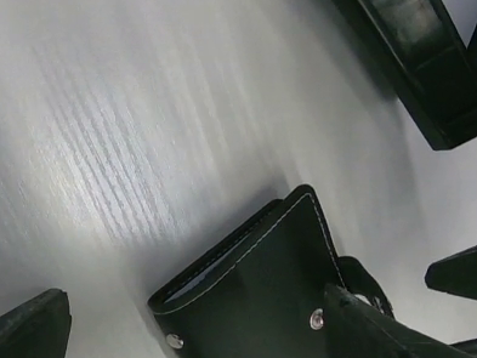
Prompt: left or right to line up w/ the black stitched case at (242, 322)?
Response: The answer is right.

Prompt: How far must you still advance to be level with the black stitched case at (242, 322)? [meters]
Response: Looks like 0.008 m.

